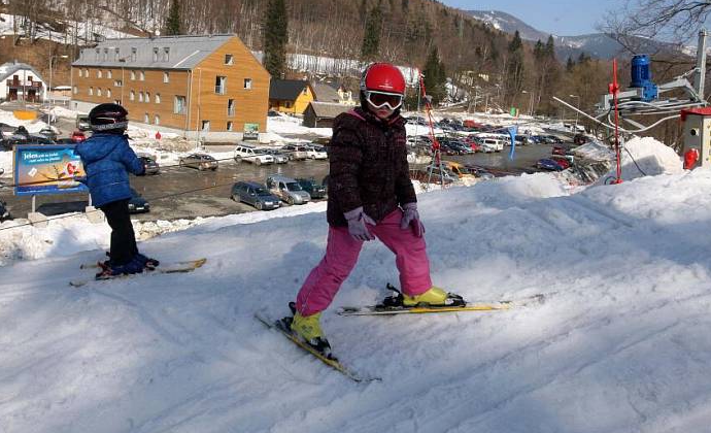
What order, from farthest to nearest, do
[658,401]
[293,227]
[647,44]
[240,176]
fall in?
[240,176] > [647,44] > [293,227] > [658,401]

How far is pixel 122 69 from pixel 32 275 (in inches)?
2314

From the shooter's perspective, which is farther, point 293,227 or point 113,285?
point 293,227

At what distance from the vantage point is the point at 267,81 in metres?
55.1

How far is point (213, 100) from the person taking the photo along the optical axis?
171ft

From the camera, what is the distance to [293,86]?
78948 millimetres

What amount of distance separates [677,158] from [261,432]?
39.4 feet

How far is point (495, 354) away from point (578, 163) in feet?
75.7

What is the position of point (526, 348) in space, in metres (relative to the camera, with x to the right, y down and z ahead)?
(1.12, 0.87, 3.83)

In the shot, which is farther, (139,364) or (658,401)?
(139,364)

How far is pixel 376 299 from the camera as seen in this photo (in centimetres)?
494

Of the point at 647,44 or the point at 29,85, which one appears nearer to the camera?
the point at 647,44

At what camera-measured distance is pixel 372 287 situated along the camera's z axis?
205 inches

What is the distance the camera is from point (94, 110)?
548cm

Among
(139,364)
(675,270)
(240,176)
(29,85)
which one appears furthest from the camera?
(29,85)

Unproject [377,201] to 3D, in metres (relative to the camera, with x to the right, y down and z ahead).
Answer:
(0.16, -0.11, 4.14)

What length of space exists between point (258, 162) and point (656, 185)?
119ft

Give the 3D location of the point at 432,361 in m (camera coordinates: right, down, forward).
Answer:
(0.50, 0.95, 3.81)

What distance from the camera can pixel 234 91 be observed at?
5309 cm

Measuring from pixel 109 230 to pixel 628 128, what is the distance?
11.4 meters

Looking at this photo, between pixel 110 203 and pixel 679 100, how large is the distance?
991cm

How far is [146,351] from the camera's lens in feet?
13.2

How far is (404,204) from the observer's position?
430cm
